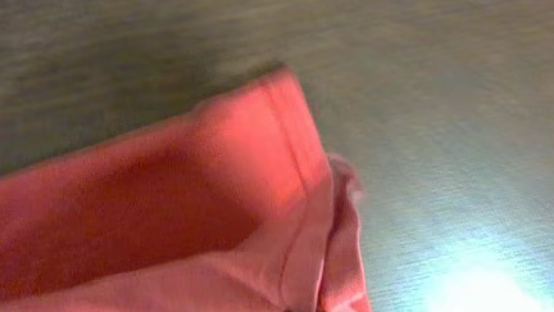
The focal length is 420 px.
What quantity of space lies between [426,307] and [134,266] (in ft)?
0.50

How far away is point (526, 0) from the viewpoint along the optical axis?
0.655ft

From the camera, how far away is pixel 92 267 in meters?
0.21

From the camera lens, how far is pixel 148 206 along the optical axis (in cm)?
20.5

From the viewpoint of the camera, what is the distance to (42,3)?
198mm

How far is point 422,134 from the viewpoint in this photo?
20.5cm

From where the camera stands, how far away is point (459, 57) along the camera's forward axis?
0.20m

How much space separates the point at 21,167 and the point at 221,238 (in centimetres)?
10.0

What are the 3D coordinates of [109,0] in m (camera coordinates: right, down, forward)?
(-0.076, -0.070, 0.199)

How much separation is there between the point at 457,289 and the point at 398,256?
3.9 cm

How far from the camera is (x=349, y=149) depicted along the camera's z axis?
0.20 m

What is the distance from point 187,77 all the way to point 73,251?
0.10 metres

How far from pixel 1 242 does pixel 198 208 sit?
0.10 metres

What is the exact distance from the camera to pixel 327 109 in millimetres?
204

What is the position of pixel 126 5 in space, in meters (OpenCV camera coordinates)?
(-0.068, -0.068, 0.199)

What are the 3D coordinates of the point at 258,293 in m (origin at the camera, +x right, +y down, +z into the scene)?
(-0.009, 0.066, 0.198)

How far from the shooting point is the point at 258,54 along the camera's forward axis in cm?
20.1

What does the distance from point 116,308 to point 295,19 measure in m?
0.16
